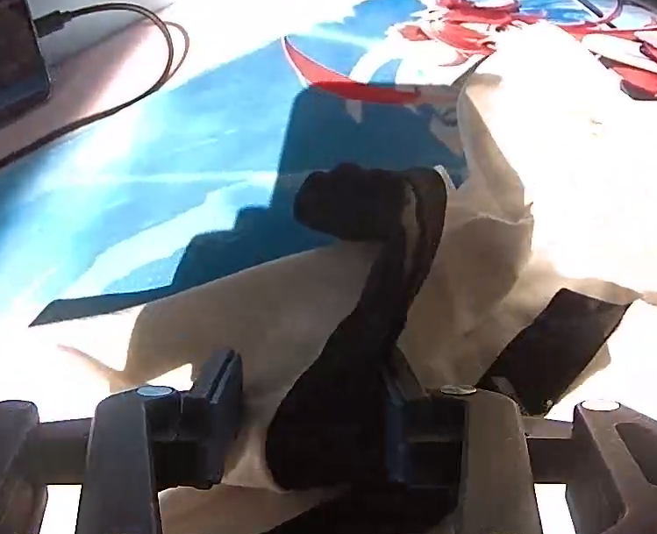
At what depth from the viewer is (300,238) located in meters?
0.22

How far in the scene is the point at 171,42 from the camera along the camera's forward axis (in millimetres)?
337

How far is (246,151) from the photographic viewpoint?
256 millimetres

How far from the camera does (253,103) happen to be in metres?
0.28

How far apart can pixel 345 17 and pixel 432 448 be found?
0.31 meters

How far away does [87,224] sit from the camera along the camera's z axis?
22.5cm

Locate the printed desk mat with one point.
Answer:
(151, 160)

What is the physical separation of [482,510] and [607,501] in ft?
0.05

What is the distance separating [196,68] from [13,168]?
0.11 meters

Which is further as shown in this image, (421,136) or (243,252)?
(421,136)

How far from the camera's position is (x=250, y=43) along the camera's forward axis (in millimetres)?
333

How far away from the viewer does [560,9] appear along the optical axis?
14.56 inches

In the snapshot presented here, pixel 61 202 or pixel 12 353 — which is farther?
pixel 61 202

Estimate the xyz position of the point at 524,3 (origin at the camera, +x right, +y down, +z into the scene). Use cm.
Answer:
(12.5, -16.2, 37.5)

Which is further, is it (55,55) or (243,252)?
(55,55)

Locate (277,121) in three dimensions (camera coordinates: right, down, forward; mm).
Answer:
(-21, -61, 272)

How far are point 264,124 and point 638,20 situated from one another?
25.9cm

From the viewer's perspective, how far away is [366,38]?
333 millimetres
